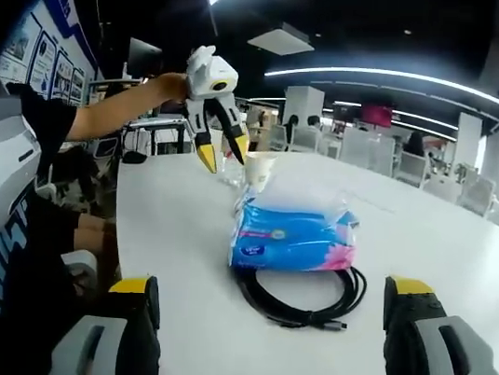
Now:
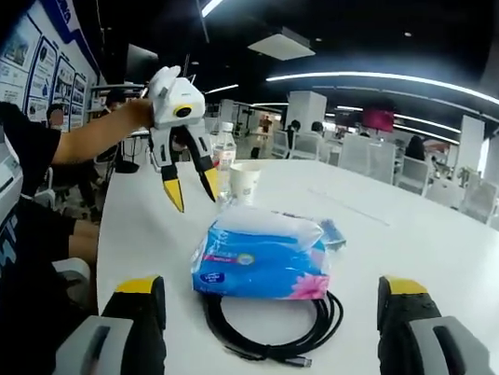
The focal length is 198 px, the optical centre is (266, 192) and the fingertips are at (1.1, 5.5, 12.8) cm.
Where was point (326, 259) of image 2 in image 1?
[350, 233]
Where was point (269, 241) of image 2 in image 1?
[298, 217]
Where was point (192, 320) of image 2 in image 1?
[228, 294]
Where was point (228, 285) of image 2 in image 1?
[267, 258]
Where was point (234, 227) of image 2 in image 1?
[265, 204]
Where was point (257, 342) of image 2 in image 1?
[299, 309]
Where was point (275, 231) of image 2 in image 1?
[303, 208]
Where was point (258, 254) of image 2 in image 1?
[289, 229]
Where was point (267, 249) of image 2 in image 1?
[297, 225]
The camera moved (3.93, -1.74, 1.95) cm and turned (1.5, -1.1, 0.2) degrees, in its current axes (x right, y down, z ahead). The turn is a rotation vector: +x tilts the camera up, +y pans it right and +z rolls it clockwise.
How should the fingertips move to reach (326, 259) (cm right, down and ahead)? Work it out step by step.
Same point in image 1: (350, 233)
Lens distortion: too large to triangulate
Depth by eye ≈ 19.5 cm
Right of the camera ≈ 6.4 cm
Down from the camera ≈ 7.1 cm
Offset = (right, down, depth) − fingertips = (6.4, 7.1, 19.5) − (1.1, 5.5, 12.8) = (5.3, 1.6, 6.7) cm
If I closed now, would that point be between the fingertips? no
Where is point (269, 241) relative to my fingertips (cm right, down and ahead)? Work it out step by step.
Same point in image 1: (298, 217)
Lens distortion: small
With the camera's turn undone = (298, 217) rotated by (-1.5, 1.1, -0.2) degrees = (302, 222)
Parallax in x = 302 − 269 = 33 px
Pixels from centre = 302 − 266 = 36 px
Depth = (focal length × move right − pixels from centre × move ahead) ÷ parallax = (198 × 3.93 − 36 × 1.95) ÷ 33 = (778.14 − 70.2) ÷ 33 = 707.94 ÷ 33 = 21.5 cm
Right of the camera = (x − centre x) × depth ÷ focal length = (269 − 266) × 21.5 ÷ 198 = 0.3 cm
Down from the camera = (y − centre y) × depth ÷ focal length = (241 − 192) × 21.5 ÷ 198 = 5.3 cm
Offset = (right, down, depth) − fingertips = (0.3, 5.3, 21.5) − (1.1, 5.5, 12.8) = (-0.8, -0.2, 8.7) cm
If I closed now, would that point be between the fingertips? no
